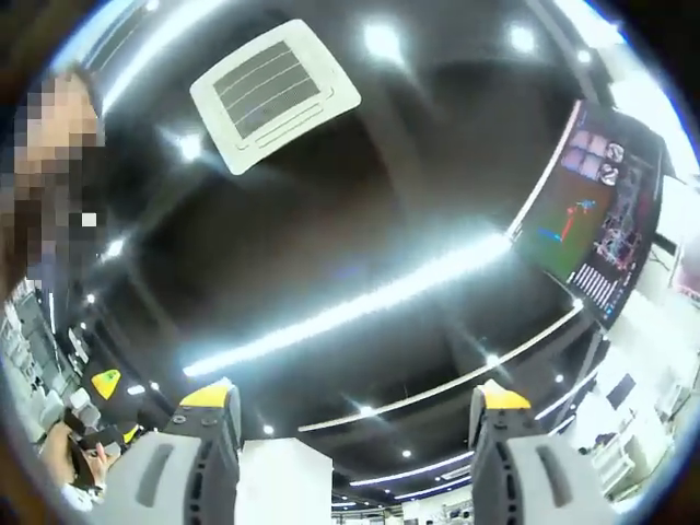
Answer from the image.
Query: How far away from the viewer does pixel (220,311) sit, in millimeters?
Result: Approximately 2138 millimeters
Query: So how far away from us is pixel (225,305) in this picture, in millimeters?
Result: Approximately 2111 millimeters
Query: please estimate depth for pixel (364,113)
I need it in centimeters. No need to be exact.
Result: Approximately 144 centimeters
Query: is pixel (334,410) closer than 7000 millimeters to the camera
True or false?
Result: True
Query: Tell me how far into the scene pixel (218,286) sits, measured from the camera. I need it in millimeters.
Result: Approximately 2017 millimeters
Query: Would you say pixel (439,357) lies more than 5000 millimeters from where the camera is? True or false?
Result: False
